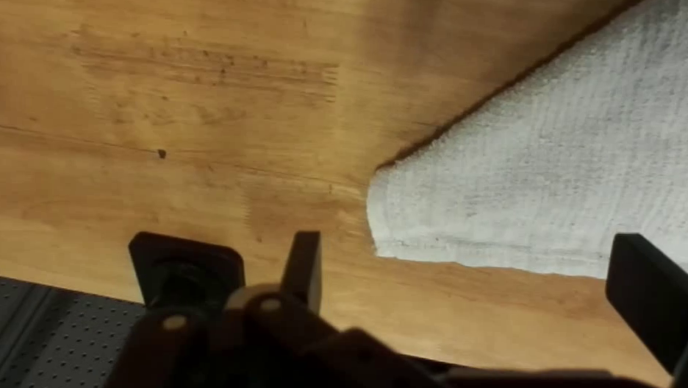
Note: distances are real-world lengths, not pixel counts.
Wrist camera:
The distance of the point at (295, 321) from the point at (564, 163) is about 187 millimeters.
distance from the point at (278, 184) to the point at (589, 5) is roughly 179 millimeters
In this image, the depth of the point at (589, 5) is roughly 208 millimeters.
